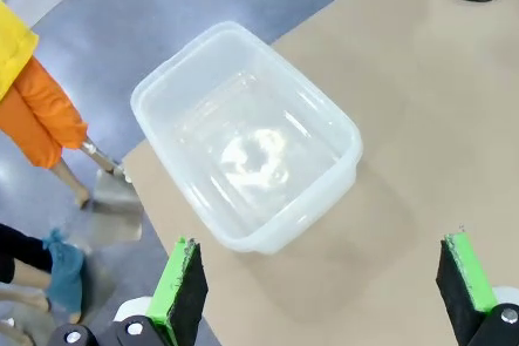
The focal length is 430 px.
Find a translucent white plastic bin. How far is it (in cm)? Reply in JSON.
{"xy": [261, 153], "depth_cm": 63.7}
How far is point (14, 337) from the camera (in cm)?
142.8
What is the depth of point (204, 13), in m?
2.277
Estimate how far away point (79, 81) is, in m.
2.288
